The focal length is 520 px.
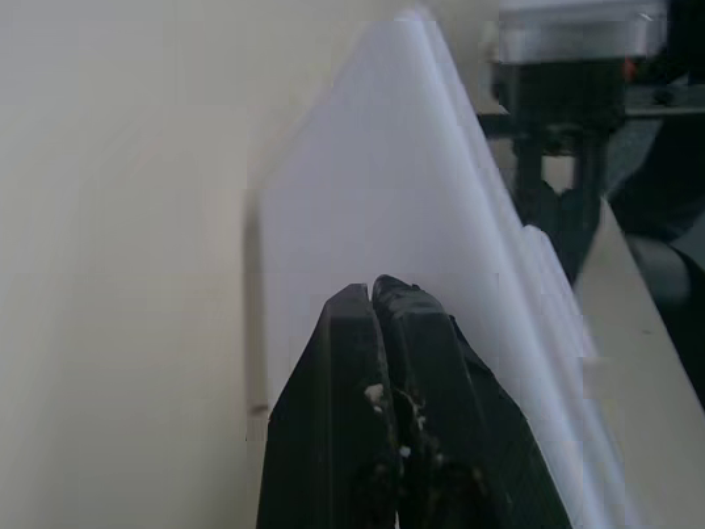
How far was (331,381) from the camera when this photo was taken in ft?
0.214

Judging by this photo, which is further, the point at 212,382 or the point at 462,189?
the point at 212,382

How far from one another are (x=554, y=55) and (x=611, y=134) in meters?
0.044

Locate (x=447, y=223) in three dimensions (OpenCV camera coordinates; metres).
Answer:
(0.018, -0.008, 0.102)

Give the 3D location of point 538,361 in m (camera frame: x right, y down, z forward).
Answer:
(0.029, 0.015, 0.083)

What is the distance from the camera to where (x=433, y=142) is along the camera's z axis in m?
0.111

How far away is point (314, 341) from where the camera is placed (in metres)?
0.075

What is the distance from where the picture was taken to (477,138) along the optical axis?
109mm

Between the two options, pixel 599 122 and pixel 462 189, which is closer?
pixel 462 189

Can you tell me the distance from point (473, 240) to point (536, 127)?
0.099 m

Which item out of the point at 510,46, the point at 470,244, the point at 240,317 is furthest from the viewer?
the point at 240,317

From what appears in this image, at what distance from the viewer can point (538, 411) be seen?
0.261 feet

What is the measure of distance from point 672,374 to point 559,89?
0.121 meters

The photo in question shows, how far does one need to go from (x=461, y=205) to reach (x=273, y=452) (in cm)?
5.9

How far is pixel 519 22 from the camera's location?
0.451 feet

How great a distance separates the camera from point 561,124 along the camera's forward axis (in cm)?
17.1

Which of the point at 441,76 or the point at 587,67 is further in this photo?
the point at 587,67

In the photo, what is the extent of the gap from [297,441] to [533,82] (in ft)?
0.486

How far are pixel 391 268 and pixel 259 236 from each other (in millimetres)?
106

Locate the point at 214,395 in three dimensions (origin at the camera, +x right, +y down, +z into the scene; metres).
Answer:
(-0.045, 0.042, 0.166)

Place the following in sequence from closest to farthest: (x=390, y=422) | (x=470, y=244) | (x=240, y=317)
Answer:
(x=390, y=422)
(x=470, y=244)
(x=240, y=317)

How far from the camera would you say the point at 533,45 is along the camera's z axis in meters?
0.140

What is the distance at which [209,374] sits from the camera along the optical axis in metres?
0.169
